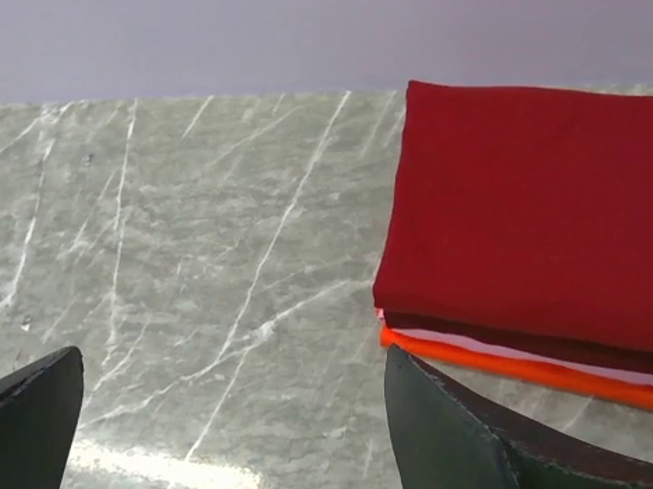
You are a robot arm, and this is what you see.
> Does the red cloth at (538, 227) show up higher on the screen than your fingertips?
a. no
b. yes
b. yes
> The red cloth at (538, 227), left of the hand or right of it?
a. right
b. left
a. right
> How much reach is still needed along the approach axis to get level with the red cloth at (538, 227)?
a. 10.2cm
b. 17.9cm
b. 17.9cm
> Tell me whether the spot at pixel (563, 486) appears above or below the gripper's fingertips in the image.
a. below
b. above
a. below
